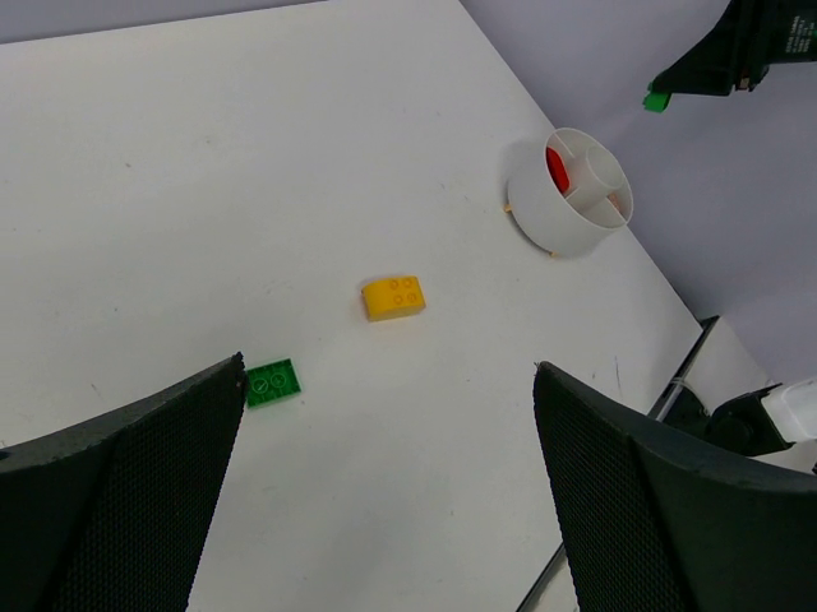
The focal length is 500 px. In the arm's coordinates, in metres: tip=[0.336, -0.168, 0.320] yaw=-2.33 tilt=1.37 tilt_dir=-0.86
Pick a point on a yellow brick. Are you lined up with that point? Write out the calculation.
Yellow brick: pixel (389, 298)
Spot straight below the gripper: (229, 482)
Gap right in the picture ≈ 0.118 m
Gap up in the picture ≈ 0.175 m
Picture right, in the arm's axes = (cos(yaw), sin(yaw)) = (cos(-2.33), sin(-2.33)) = (-0.688, -0.725)
Picture up, in the arm's axes = (-sin(yaw), cos(yaw)) = (0.725, -0.688)
Move = gap right * picture right + gap up * picture up = 0.118 * (-0.688, -0.725) + 0.175 * (0.725, -0.688) = (0.046, -0.206) m
Target = tip + move = (0.336, -0.168) + (0.046, -0.206) = (0.382, -0.374) m
Distance to move = sqrt(0.046^2 + (-0.206)^2) = 0.211 m
Lined up (within 0.02 m)? 0.211 >= 0.02, so no
